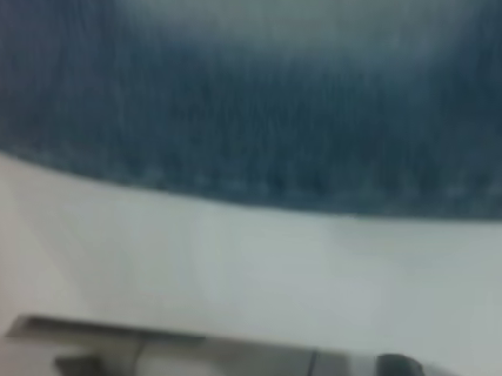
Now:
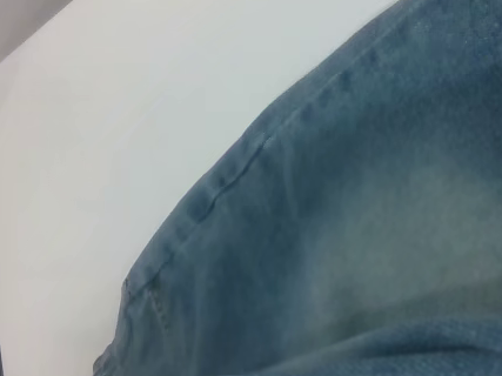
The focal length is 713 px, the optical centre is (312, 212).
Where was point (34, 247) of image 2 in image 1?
out of view
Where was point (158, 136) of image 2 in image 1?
out of view
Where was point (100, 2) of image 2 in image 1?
out of view
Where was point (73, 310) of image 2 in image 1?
out of view
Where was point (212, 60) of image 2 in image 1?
out of view
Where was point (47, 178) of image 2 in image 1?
out of view
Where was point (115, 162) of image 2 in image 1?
out of view
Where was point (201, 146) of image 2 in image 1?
out of view
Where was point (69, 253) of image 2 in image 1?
out of view
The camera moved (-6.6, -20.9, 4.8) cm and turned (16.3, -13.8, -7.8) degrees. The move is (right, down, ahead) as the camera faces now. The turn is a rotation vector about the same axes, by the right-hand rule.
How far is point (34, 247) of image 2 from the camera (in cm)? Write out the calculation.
Match in image 1: out of view, so can't triangulate
Depth: about 67.0 cm
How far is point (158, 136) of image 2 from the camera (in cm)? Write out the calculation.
Match in image 1: out of view, so can't triangulate
Depth: about 48.2 cm
